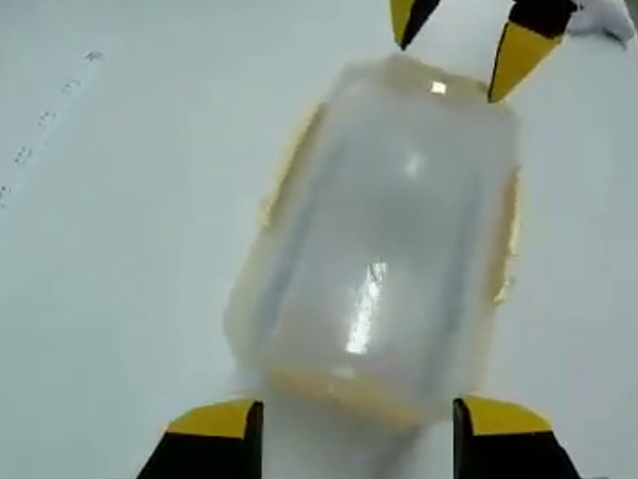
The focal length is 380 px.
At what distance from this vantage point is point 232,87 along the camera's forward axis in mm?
285

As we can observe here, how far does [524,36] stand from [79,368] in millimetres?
318

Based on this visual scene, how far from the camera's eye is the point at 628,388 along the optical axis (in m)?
0.18

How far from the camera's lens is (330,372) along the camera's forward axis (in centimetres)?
20.8

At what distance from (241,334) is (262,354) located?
1.7 centimetres

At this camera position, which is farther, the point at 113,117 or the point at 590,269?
the point at 113,117

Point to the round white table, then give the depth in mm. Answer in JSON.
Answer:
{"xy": [77, 149], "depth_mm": 275}

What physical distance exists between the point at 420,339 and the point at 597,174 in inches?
7.96

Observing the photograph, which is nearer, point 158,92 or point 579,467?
point 579,467

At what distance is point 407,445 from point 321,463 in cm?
5.0

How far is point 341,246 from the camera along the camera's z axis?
234 mm

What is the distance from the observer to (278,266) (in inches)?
9.13

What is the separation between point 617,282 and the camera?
21.3cm

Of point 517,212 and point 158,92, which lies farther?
point 158,92

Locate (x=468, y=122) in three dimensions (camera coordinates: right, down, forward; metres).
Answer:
(0.112, -0.089, 0.264)

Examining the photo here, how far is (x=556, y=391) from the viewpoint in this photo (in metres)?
0.19

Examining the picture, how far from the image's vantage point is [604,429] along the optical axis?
178mm

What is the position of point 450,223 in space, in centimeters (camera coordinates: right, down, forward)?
(8.5, -1.0, 23.6)
